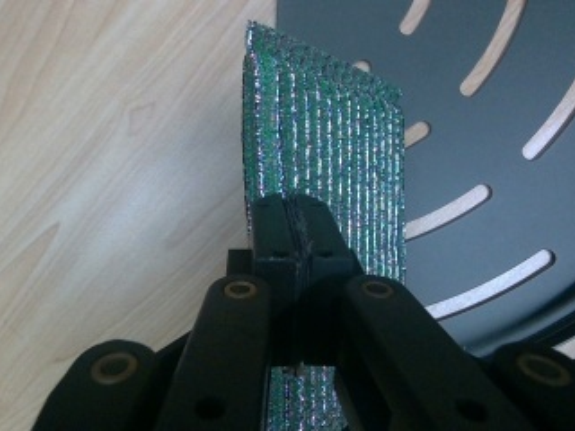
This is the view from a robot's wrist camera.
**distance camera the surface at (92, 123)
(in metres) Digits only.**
0.200

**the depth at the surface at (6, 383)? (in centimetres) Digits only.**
20.4

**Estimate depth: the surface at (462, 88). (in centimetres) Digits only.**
18.9

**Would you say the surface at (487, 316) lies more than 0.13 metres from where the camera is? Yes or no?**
Yes

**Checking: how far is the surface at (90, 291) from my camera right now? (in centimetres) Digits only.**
20.1

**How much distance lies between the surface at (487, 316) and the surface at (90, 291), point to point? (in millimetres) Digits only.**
199

